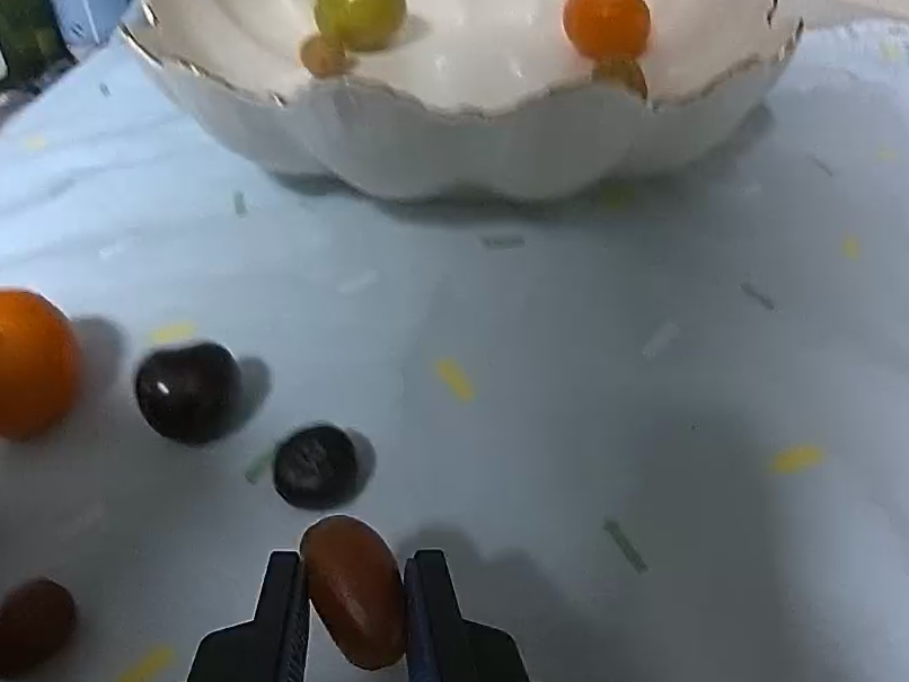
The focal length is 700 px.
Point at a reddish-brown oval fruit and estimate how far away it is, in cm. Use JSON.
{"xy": [354, 582], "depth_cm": 11.3}
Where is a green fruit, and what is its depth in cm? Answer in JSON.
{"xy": [360, 7], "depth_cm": 30.6}
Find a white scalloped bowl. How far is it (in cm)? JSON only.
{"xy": [529, 124], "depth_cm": 17.2}
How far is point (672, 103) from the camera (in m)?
0.172
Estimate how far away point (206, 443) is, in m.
0.187
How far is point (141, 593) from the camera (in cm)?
15.8
